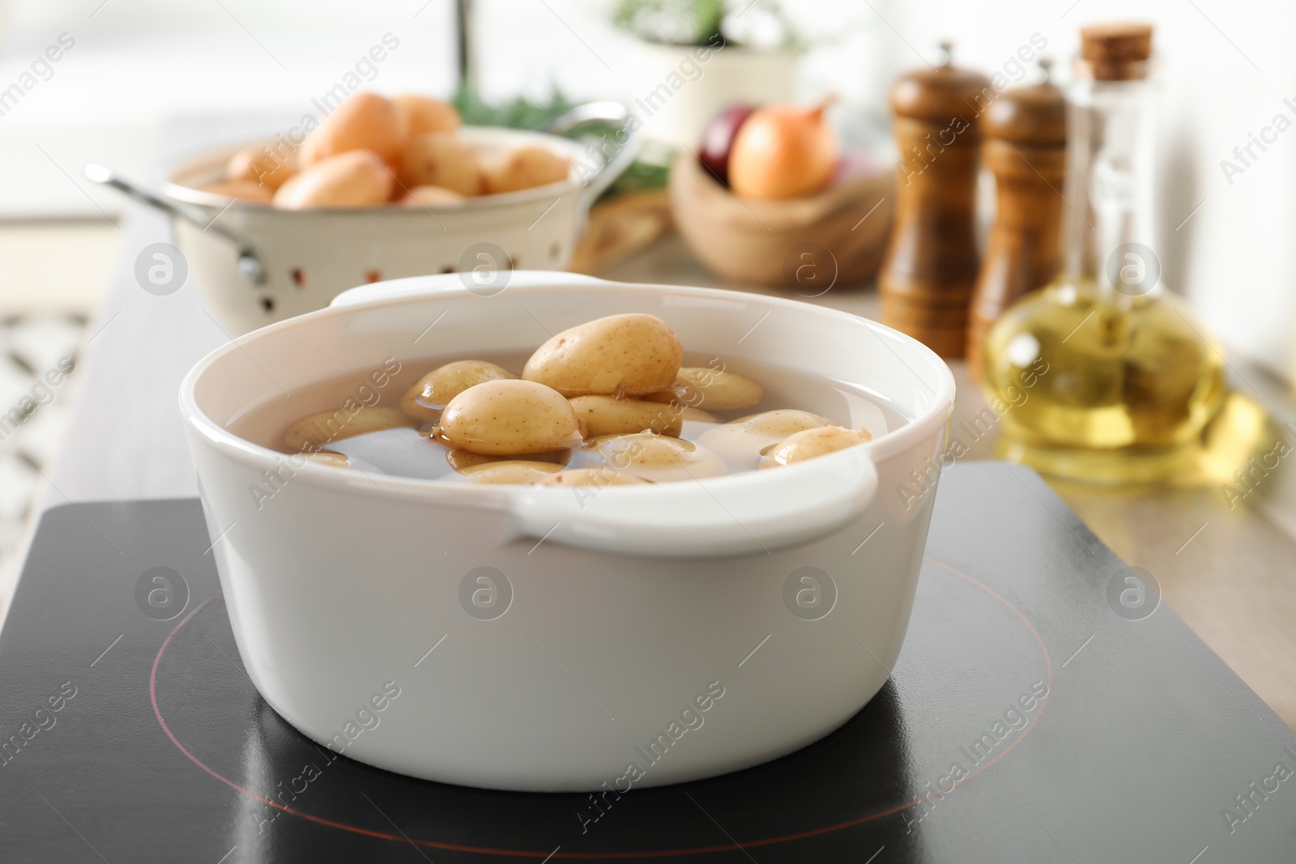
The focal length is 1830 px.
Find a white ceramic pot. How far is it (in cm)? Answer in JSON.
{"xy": [564, 563], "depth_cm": 59.1}
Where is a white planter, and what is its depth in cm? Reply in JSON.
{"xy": [700, 84], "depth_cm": 148.5}
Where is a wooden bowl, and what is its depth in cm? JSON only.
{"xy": [787, 227], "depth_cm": 118.5}
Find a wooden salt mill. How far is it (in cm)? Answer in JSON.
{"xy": [1021, 202], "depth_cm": 104.4}
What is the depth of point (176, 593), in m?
0.74
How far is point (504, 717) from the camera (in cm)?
61.2
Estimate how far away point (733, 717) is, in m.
0.62
